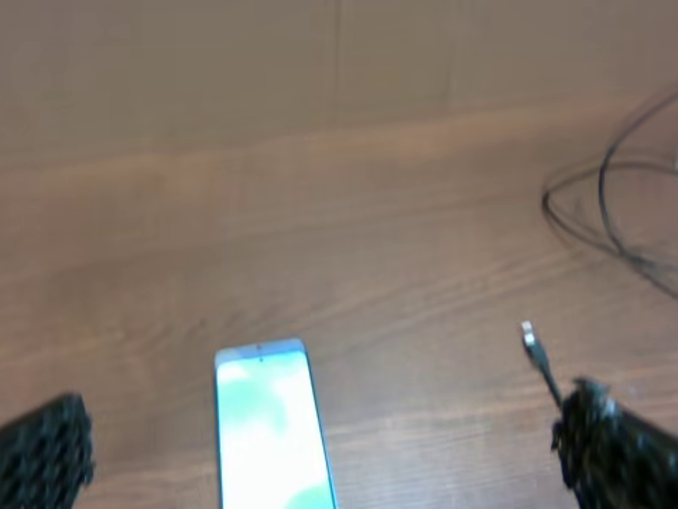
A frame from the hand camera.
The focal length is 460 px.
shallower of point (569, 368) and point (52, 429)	point (52, 429)
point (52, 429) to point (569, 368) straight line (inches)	15.3
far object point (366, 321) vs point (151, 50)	point (151, 50)
